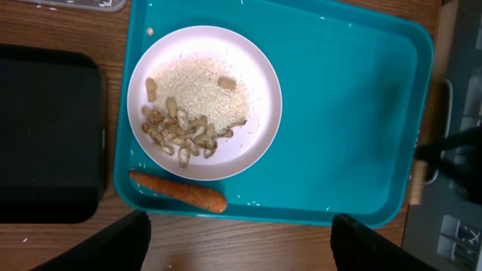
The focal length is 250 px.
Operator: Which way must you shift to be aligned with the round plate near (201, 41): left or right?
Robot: I'd say left.
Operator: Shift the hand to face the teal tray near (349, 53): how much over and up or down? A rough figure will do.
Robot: 0.15 m to the right and 0.03 m up, roughly.
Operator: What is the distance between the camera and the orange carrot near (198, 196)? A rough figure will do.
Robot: It's roughly 0.30 m from the lens.
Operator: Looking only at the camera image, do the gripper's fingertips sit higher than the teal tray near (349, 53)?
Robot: No.
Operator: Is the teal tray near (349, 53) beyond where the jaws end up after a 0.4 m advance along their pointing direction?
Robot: No.
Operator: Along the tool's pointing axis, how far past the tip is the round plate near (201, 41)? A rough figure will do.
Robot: Roughly 0.25 m ahead of the tips.
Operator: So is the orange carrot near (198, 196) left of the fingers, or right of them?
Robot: I'd say left.
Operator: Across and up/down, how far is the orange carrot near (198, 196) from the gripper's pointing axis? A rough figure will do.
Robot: To line the gripper up with the orange carrot near (198, 196) in its own frame, it should move 0.05 m to the left and 0.13 m down.
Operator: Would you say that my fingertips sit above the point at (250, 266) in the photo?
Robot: Yes.
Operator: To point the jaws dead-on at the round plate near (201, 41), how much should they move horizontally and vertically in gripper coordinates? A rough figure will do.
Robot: The sideways and vertical offset from the gripper's axis to the round plate near (201, 41) is 0.05 m to the left and 0.04 m up.
